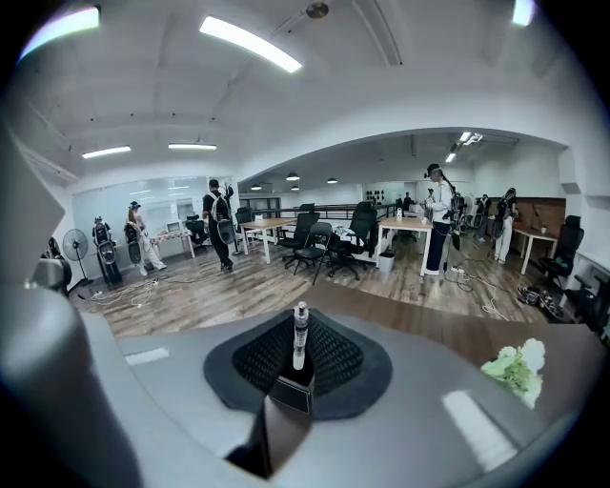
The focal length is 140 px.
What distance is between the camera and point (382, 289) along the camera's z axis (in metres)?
1.684

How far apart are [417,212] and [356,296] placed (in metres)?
4.376

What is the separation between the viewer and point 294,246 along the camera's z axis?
240.9cm

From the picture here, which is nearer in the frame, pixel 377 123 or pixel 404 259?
pixel 377 123

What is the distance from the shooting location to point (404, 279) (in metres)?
1.801

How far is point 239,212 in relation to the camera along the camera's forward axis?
14.982 feet

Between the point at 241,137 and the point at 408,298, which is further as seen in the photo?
the point at 241,137

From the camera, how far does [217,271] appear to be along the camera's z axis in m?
2.515

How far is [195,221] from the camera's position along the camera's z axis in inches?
135.85

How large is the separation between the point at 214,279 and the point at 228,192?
2002mm

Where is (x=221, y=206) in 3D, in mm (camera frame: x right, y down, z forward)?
(-1363, -564, 2216)

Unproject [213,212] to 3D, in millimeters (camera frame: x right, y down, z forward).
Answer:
(-1441, -451, 2115)

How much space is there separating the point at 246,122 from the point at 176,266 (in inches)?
168.48

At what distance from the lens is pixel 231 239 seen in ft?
7.625

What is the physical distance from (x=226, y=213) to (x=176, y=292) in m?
1.544

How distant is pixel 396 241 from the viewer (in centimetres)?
349.1
